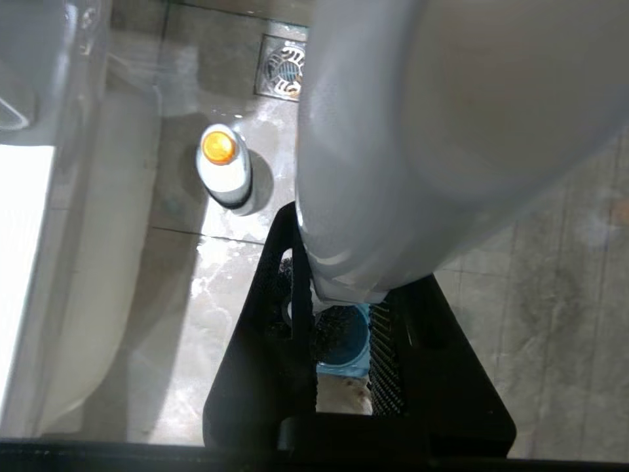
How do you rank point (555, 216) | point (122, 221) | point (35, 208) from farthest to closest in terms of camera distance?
point (555, 216)
point (122, 221)
point (35, 208)

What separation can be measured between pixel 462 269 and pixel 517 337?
0.146m

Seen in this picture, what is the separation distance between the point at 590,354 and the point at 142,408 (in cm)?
73.9

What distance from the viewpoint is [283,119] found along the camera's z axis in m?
0.697

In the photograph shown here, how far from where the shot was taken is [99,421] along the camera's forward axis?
0.638 metres

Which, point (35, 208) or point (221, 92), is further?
point (221, 92)

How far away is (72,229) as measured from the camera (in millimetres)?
301

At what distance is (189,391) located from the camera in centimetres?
65.7

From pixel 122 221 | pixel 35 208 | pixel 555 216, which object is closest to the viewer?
pixel 35 208

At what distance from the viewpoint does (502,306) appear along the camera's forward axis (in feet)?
2.308

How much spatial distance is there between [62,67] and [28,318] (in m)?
0.158

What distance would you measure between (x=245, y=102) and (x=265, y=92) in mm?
38

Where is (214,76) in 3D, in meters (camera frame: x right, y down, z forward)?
(-0.165, -0.264, 0.686)

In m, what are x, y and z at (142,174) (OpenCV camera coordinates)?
(-0.262, -0.094, 0.627)

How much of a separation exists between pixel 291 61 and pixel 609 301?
2.213ft

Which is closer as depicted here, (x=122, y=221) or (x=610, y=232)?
(x=122, y=221)

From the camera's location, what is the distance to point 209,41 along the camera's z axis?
0.688m

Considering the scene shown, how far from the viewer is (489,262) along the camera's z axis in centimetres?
70.2

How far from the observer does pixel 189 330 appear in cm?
66.0

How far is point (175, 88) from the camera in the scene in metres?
0.676

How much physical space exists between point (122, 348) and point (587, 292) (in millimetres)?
769

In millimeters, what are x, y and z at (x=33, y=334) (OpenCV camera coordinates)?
(-185, 64, 267)
